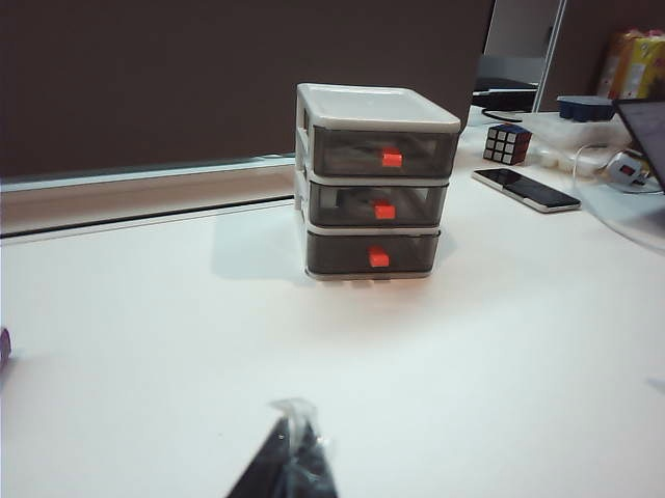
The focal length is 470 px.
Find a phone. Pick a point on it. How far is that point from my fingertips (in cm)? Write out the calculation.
Where the fingertips would meet: at (295, 439), depth ≈ 9.5 cm
Phone: at (525, 188), depth ≈ 74.1 cm
Ahead = object depth − fingertip depth = 74.1 − 9.5 = 64.6 cm
Right of the fingertips ≈ 29.7 cm
Down from the fingertips ≈ -13.5 cm
Total distance = √(ahead² + right² + down²) = √(64.6² + 29.7² + (-13.5)²) = 72.4 cm
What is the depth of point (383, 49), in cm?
73.9
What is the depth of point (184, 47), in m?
0.611
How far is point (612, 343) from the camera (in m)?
0.412
